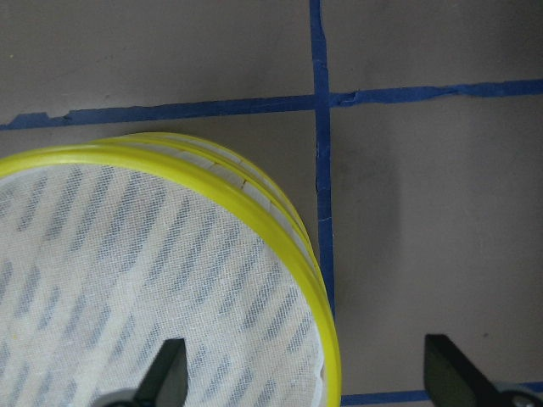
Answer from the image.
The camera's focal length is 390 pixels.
What distance separates the surface at 334,213 from the camera? Answer in cm. -> 29 cm.
Which is closer: the surface at 291,231, the surface at 517,103? -> The surface at 291,231.
Please estimate how far the surface at 291,231 lies from the surface at 125,298. Answer in cm. -> 9 cm.
